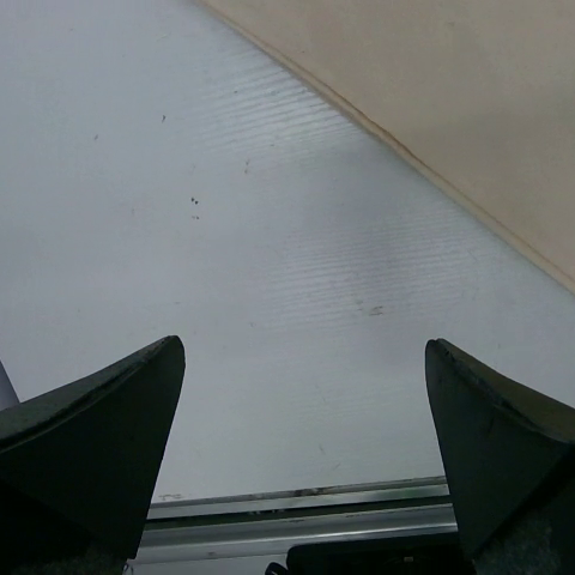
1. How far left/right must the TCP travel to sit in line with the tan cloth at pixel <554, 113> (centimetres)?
Right 12.9 centimetres.
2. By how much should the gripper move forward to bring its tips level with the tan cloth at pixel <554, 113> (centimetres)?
15.6 centimetres.
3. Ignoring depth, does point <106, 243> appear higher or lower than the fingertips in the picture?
Higher.
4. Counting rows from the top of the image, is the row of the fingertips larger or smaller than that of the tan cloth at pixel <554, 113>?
Larger.
